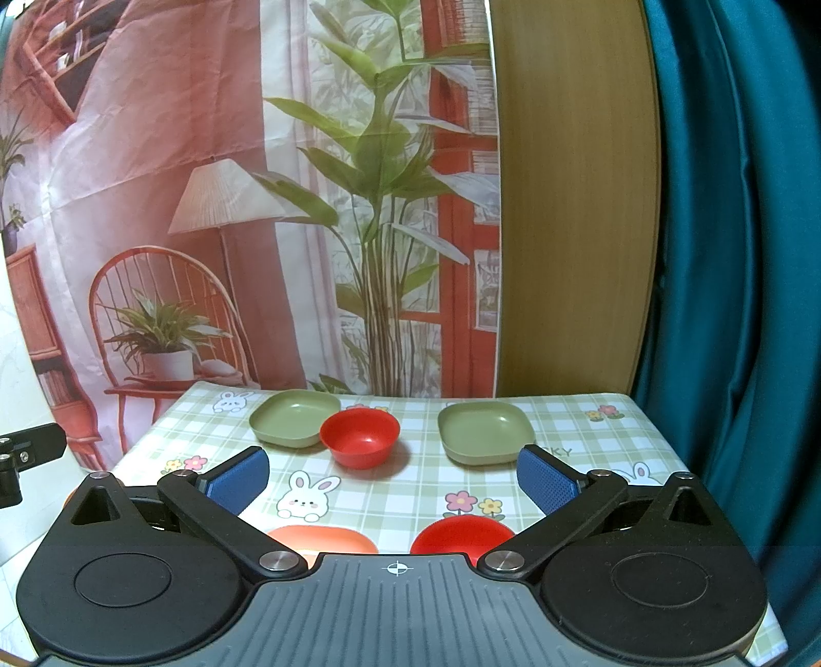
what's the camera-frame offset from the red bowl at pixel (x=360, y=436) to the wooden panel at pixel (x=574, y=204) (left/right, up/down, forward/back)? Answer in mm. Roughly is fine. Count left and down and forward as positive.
(-376, -396, -1)
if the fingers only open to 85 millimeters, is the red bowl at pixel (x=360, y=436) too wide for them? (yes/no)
yes
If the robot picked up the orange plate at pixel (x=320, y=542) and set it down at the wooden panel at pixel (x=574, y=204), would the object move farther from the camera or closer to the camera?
farther
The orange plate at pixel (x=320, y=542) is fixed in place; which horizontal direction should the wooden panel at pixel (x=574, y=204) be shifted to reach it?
left
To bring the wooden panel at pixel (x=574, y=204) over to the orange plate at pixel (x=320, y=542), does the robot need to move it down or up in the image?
down
